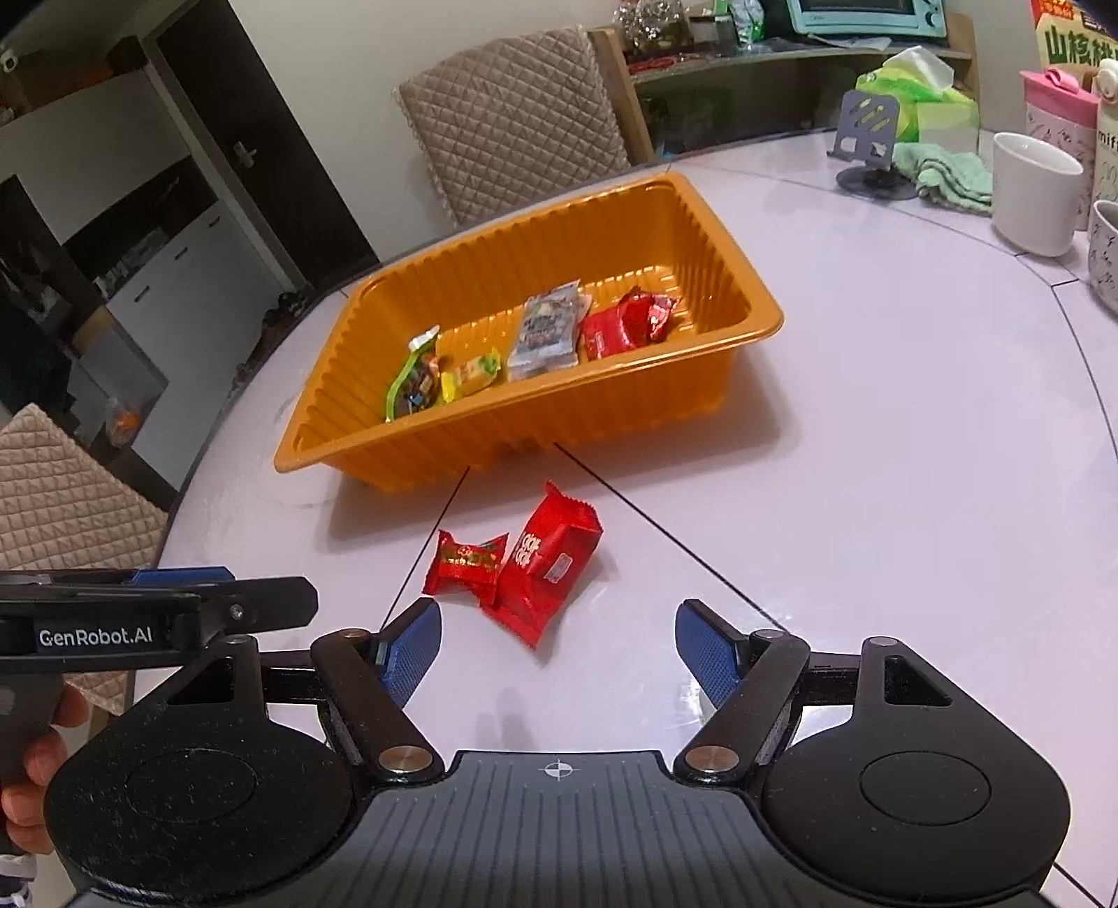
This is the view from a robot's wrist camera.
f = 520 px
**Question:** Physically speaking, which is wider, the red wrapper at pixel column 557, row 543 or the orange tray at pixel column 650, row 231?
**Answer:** orange tray

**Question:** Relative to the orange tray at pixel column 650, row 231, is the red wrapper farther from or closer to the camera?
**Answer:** closer

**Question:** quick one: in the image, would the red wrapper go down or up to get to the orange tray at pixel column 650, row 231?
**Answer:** up

